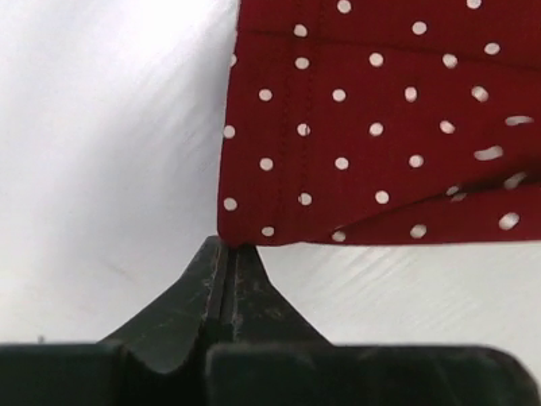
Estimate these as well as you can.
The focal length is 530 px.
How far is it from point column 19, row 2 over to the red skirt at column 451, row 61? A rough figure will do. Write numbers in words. eleven centimetres
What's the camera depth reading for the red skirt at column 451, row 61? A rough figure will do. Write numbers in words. thirteen centimetres
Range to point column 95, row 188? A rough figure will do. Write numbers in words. sixteen centimetres
